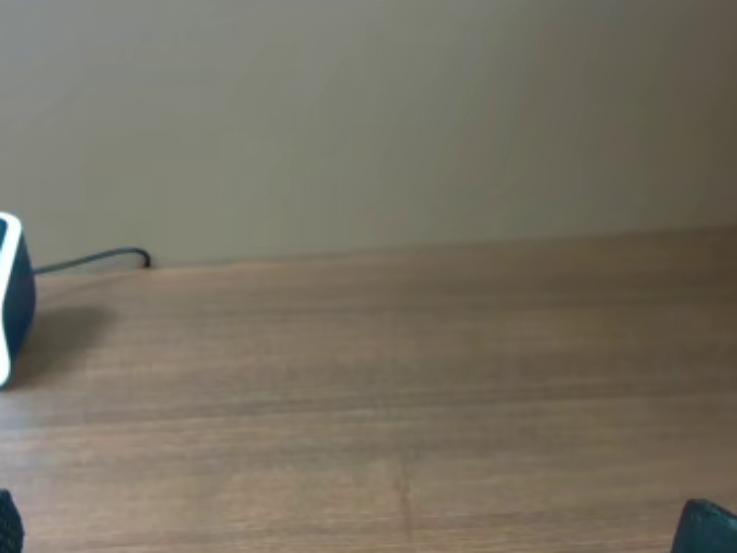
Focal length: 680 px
Q1. How far does the spot at <88, 307> sit from the spot at <5, 487>? (in metres)
A1. 0.209 m.

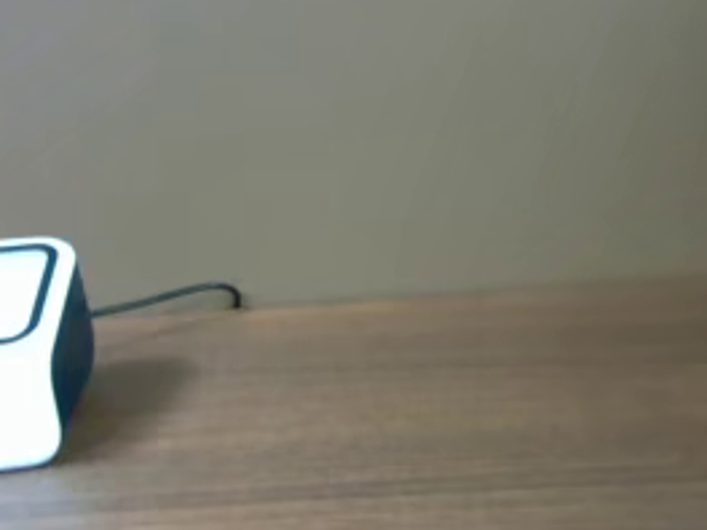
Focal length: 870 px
Q2. How far does the spot at <186, 317> sit from the spot at <625, 445>? (in metres)
A2. 0.335 m.

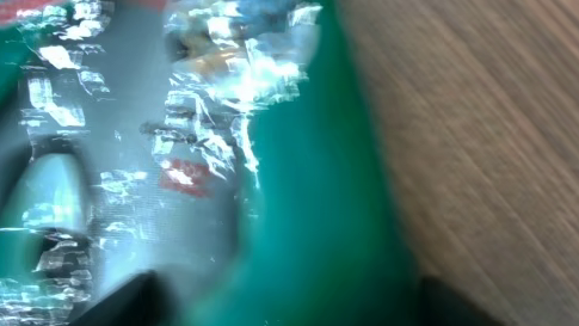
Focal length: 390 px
Q3. How far does the spot at <478, 140> sit from the spot at <533, 108>? (in metres)
A3. 0.016 m.

